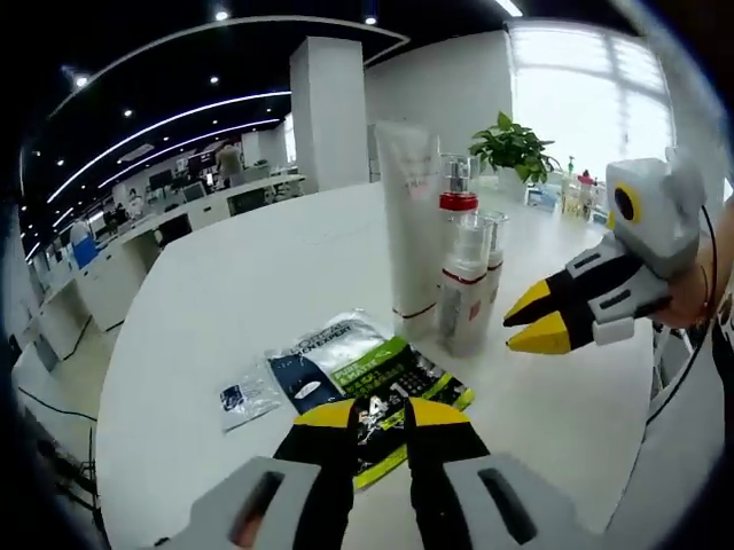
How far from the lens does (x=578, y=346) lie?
116 mm

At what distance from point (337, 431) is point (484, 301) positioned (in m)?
0.155

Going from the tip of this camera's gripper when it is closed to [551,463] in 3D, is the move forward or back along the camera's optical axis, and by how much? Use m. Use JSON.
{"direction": "back", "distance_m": 0.020}

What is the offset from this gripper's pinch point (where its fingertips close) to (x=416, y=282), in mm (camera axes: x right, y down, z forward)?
(33, -56, 66)

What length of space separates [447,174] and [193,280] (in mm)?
465

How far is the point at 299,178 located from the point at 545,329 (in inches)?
98.25

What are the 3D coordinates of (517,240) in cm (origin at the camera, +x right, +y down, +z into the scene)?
(29.0, -10.3, 43.6)

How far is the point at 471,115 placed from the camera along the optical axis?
1.835 meters

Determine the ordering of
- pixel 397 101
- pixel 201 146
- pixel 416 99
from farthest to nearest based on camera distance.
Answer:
pixel 201 146, pixel 397 101, pixel 416 99

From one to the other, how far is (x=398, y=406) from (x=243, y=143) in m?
5.759

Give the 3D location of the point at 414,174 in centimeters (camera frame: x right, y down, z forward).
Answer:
(2.5, -7.8, 15.0)

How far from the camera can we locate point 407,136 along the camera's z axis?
13.7 cm

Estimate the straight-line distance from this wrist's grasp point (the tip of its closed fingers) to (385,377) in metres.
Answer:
0.068

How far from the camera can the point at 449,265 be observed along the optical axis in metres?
0.169

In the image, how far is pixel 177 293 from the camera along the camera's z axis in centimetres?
33.2

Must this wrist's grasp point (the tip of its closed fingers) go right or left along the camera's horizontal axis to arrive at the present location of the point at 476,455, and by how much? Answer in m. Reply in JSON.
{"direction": "right", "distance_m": 0.032}

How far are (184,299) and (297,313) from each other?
23.9cm

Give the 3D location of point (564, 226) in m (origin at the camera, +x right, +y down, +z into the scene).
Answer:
(0.548, -0.186, 0.538)

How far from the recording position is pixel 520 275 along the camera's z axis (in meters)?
0.317

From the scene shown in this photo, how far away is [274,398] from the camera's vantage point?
0.176 m

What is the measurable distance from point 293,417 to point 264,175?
3365 mm

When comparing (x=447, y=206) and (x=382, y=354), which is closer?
(x=447, y=206)

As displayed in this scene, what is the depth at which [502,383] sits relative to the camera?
0.573 feet

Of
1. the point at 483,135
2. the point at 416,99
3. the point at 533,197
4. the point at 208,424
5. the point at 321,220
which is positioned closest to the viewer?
the point at 208,424

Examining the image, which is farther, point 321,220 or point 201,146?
point 201,146

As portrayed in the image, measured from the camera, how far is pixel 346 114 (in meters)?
2.088
